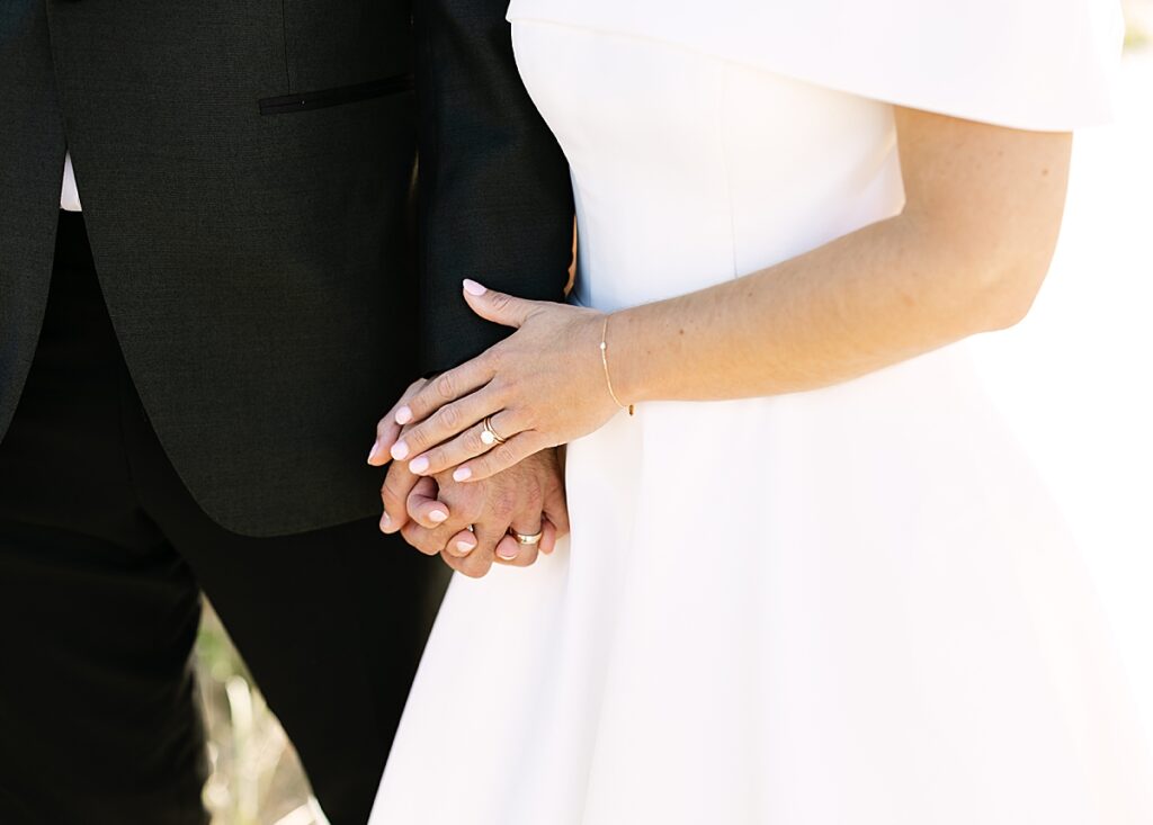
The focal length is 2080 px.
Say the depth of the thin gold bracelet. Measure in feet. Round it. Close to 4 feet.
